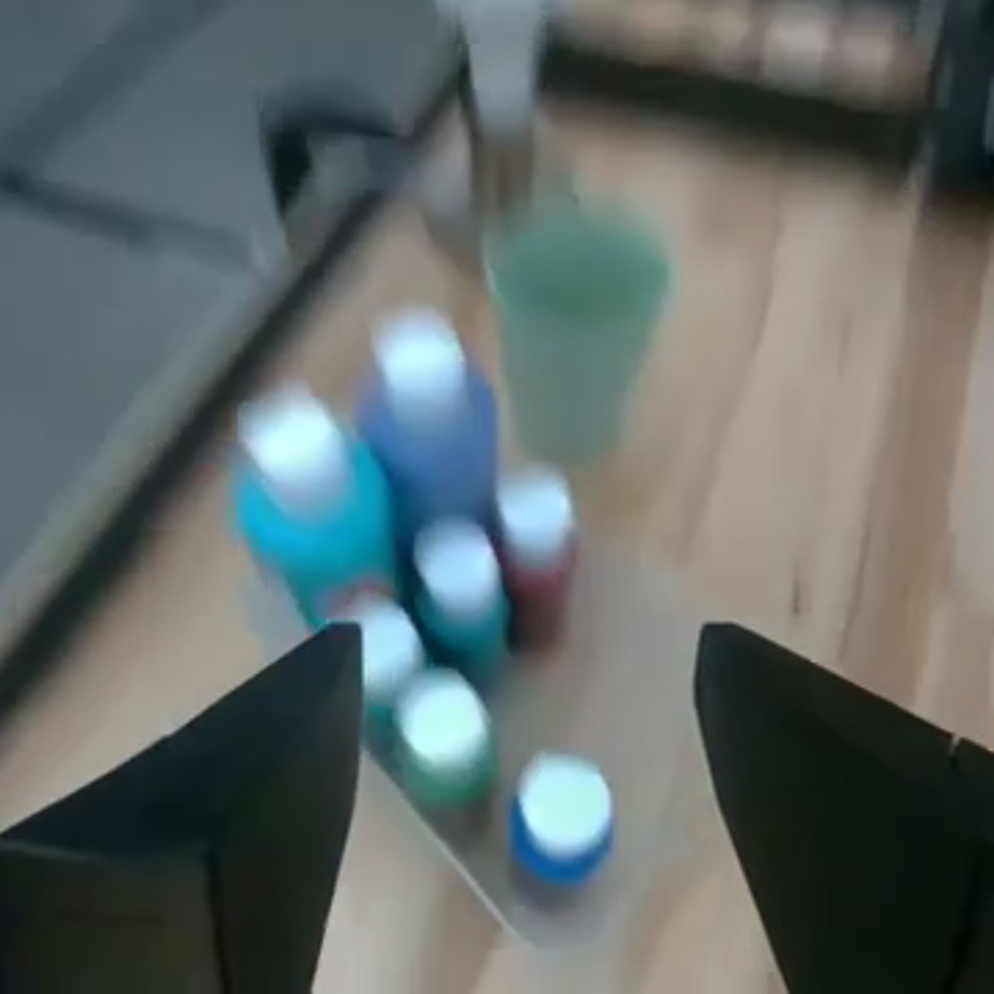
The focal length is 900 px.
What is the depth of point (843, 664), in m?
0.39
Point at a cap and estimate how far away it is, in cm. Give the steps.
Location: (454, 553)
Edge pixels: (438, 524), (478, 615)
Size in the image = √((478 - 438)² + (615 - 524)²) = 99 px
Actual size ≈ 3.5 cm
Distance = focal length × actual size / size in the image = 900 × 3.5 / 99 = 31.8 cm
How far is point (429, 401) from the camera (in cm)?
28.7
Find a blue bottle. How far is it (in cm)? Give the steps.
Location: (423, 418)
Edge pixels: (368, 442), (496, 399)
Size in the image = √((496 - 368)² + (442 - 399)²) = 135 px
Actual size ≈ 4.5 cm
Distance = focal length × actual size / size in the image = 900 × 4.5 / 135 = 30.0 cm
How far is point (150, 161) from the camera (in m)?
2.01
